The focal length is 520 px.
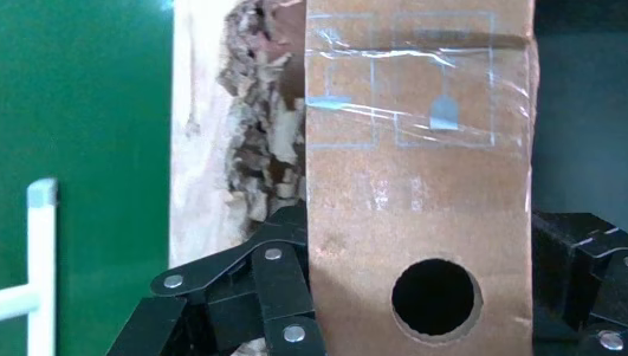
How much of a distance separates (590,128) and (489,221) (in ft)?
0.714

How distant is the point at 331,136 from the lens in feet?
0.410

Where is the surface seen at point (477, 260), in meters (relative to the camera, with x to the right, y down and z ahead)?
(0.039, 0.020, 0.118)

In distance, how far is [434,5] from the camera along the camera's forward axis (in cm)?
11.7

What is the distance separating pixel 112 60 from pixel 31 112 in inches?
3.34

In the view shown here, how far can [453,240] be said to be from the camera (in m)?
0.119

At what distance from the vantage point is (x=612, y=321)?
8.9 centimetres

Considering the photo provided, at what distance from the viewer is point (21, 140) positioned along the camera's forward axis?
0.437m

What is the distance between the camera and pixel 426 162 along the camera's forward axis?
0.393 feet

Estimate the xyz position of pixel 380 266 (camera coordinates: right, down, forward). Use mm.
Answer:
(16, 21, 123)

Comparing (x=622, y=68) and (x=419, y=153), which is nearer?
(x=419, y=153)

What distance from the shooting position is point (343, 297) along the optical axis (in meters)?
0.126

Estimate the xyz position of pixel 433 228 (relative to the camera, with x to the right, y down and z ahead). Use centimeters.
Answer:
(2.9, 1.2, 12.0)

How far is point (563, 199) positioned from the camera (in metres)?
0.299

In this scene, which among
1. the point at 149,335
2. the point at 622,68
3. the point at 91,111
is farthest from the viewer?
the point at 91,111

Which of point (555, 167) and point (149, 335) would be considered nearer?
point (149, 335)

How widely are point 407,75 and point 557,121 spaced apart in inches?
8.56

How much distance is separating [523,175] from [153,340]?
0.086 m

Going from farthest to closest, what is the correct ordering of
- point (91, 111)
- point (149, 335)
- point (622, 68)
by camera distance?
point (91, 111) > point (622, 68) > point (149, 335)

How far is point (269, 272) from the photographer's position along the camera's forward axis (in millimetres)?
119

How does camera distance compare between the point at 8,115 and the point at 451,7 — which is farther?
the point at 8,115

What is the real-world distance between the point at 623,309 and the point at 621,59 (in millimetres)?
244

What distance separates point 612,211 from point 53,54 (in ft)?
1.357
